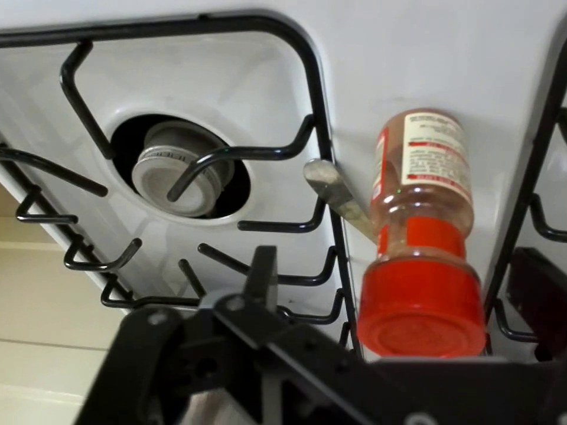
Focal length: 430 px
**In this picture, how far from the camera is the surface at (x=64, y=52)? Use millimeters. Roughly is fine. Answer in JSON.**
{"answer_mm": 238}

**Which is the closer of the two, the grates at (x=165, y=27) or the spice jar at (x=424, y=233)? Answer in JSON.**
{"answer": "spice jar"}

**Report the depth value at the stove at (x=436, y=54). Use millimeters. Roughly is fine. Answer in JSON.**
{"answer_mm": 184}

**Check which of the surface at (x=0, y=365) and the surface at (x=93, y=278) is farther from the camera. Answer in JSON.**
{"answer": "surface at (x=0, y=365)"}

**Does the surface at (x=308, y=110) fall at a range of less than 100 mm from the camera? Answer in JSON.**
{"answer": false}

